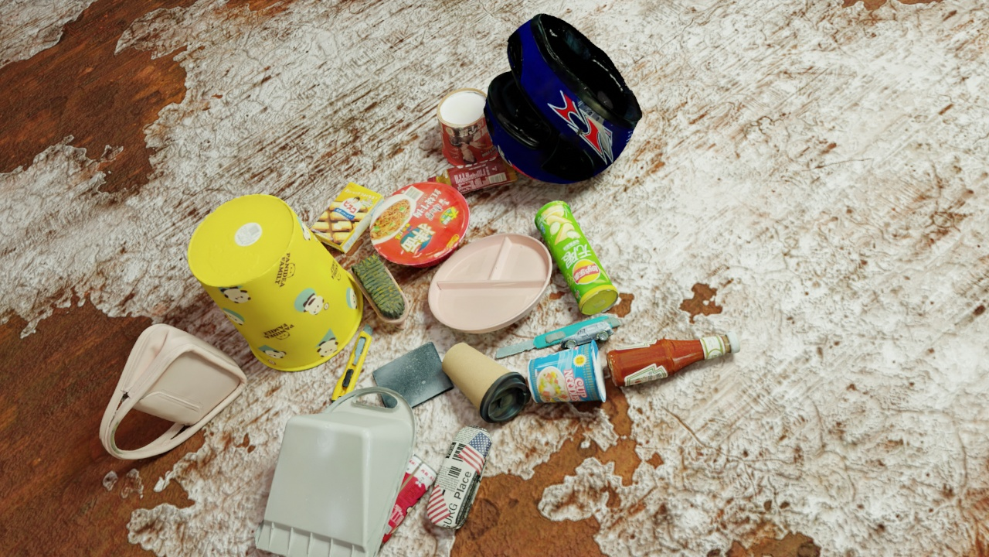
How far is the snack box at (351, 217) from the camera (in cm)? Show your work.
Opposite edges: (370, 189), (325, 244)
True size parallel to the image plane ≈ 14.0 cm
Apparent size = sqrt((370 - 325)^2 + (244 - 189)^2) = 71 px
Focal length ≈ 710 px
Distance = focal length * true size / apparent size = 710 * 14.0 / 71 = 140.0 cm
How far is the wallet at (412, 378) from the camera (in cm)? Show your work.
Opposite edges: (376, 385), (439, 355)
True size parallel to the image plane ≈ 11.8 cm
Apparent size = sqrt((439 - 376)^2 + (385 - 355)^2) = 70 px
Distance = focal length * true size / apparent size = 710 * 11.8 / 70 = 119.7 cm
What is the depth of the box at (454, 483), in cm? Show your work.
Opposite edges: (478, 428), (440, 527)
True size parallel to the image plane ≈ 16.3 cm
Apparent size = sqrt((478 - 440)^2 + (527 - 428)^2) = 106 px
Distance = focal length * true size / apparent size = 710 * 16.3 / 106 = 109.2 cm
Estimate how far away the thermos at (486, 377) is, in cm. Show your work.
Opposite edges: (452, 346), (519, 412)
True size parallel to the image plane ≈ 15.3 cm
Apparent size = sqrt((519 - 452)^2 + (412 - 346)^2) = 94 px
Distance = focal length * true size / apparent size = 710 * 15.3 / 94 = 115.6 cm
